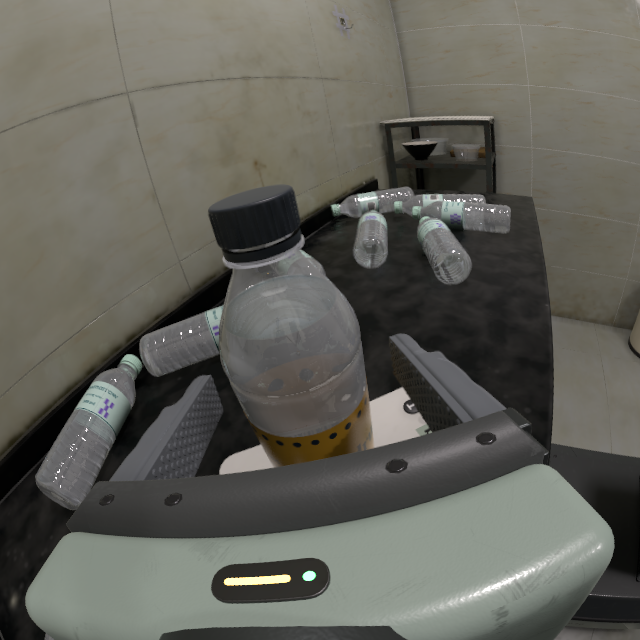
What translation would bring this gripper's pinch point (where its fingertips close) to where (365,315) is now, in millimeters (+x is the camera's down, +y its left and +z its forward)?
(-38, -76, 303)

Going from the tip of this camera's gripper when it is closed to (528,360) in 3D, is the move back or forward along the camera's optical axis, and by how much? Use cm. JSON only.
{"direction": "forward", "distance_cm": 16.1}

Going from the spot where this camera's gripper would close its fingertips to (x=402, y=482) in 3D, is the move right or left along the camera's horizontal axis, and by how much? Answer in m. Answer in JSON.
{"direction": "right", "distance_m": 0.025}

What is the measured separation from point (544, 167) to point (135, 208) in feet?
5.338

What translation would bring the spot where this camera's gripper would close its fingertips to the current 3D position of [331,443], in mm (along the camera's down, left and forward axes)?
(24, -15, -40)

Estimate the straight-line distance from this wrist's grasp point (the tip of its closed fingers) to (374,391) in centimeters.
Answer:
19.6

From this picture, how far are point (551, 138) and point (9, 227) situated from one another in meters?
1.806

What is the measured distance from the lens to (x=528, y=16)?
802 mm

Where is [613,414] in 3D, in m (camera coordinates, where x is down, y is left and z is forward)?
(0.395, -1.228, 0.970)

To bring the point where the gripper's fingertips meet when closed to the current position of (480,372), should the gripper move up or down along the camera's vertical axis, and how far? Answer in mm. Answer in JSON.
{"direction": "down", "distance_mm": 29}

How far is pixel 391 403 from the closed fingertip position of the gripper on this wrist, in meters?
0.165

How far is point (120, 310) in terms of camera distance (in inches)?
17.54

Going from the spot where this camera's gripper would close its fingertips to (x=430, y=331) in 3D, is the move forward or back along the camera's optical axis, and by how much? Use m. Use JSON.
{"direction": "forward", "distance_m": 0.244}

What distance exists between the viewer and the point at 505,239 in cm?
62.9

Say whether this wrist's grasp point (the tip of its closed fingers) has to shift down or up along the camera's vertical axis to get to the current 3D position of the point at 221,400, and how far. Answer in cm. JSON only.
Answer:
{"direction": "down", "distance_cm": 6.8}

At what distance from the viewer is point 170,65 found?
40.7 centimetres

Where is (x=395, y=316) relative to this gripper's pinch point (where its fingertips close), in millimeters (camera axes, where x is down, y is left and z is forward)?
(-36, -118, 287)

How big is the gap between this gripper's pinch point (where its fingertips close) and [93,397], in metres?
0.312

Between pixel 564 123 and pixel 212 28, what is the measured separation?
1462 mm

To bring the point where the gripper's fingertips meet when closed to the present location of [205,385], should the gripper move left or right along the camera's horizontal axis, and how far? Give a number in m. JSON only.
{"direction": "left", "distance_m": 0.051}
